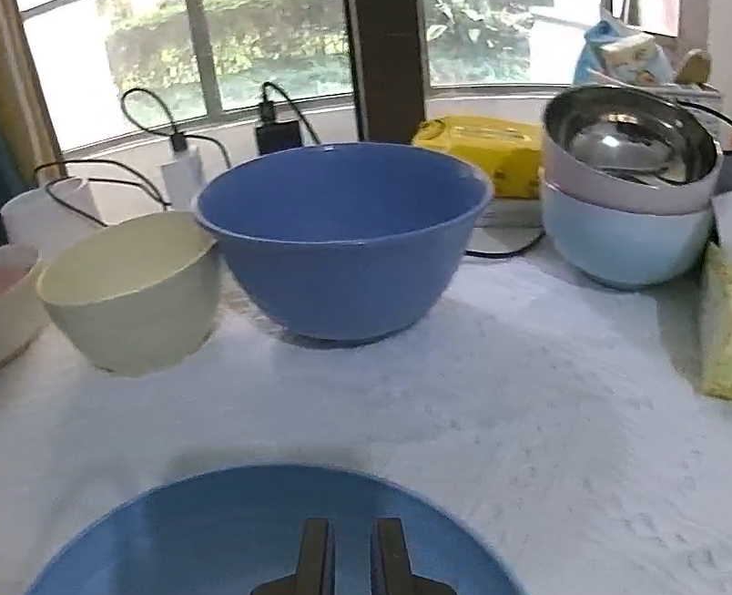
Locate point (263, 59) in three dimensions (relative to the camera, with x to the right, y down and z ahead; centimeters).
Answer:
(-35.6, -86.7, 187.2)

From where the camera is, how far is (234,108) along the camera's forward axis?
6.405ft

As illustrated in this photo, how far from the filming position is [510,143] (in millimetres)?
431

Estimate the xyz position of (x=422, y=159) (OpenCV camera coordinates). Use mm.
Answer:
(37, -90, 357)

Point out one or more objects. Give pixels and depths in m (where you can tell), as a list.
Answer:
- white-clothed table (631, 502): 0.207 m
- blue plate (176, 566): 0.192 m
- railed window (303, 19)

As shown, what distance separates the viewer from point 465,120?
1.538 feet

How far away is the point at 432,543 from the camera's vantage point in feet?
0.611

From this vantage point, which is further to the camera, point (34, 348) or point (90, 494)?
point (34, 348)

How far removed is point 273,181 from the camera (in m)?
0.361

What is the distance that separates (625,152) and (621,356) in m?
0.141

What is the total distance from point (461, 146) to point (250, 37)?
168.0 cm

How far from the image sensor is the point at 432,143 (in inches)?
17.66

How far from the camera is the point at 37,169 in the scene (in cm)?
44.5

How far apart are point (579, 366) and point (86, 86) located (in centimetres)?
207.5

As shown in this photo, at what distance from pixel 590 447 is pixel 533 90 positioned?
2.080 meters

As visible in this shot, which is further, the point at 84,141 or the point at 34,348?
the point at 84,141

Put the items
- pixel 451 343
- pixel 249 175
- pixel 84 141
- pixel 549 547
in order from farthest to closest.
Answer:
pixel 84 141
pixel 249 175
pixel 451 343
pixel 549 547

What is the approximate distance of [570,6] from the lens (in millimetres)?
1922
